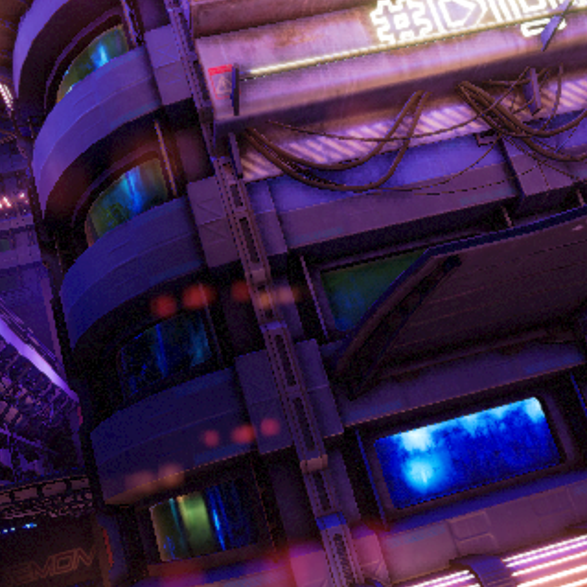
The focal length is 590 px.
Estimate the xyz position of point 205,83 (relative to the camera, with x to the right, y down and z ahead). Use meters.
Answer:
(-1.41, -3.13, 9.42)

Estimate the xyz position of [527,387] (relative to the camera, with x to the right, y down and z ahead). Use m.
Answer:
(3.74, 1.60, 9.97)

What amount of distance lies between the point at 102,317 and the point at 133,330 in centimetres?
61

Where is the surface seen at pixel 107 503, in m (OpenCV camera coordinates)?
(-3.65, 4.11, 10.73)

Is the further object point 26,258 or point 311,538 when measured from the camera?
point 26,258

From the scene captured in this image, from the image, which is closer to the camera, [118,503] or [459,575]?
[459,575]

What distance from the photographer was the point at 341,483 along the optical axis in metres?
8.97

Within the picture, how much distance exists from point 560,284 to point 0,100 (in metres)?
48.1

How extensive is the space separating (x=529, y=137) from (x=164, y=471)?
795 centimetres

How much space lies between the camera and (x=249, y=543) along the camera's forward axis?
8803 millimetres

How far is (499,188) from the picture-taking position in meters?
10.8

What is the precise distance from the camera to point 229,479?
8.96 m

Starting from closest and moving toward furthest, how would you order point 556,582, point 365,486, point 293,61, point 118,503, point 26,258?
point 556,582
point 365,486
point 293,61
point 118,503
point 26,258

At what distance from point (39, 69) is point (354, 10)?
6.61 metres

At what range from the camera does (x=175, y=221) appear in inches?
384

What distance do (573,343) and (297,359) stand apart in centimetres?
450

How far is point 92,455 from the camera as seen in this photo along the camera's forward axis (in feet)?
37.0

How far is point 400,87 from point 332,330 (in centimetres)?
397

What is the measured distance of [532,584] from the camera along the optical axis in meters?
7.62

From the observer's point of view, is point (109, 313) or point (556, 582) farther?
point (109, 313)

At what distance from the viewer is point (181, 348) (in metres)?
9.97

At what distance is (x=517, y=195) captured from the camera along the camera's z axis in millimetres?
10798

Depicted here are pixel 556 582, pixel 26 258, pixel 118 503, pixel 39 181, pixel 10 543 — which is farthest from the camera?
pixel 26 258
